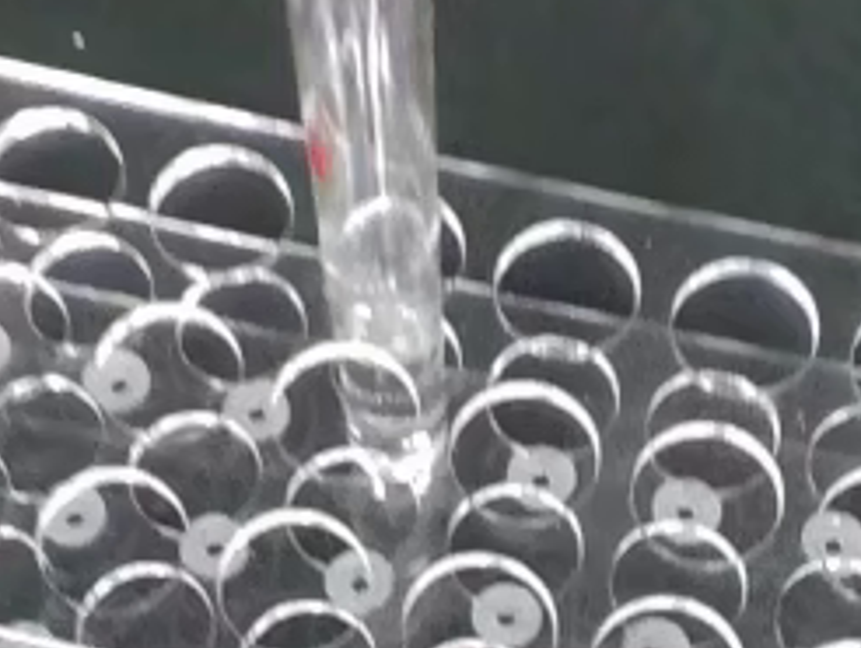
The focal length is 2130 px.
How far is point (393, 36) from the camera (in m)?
0.228
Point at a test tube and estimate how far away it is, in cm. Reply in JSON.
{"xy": [358, 113], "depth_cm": 23.9}
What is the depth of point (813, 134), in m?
0.371
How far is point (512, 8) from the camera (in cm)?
38.2
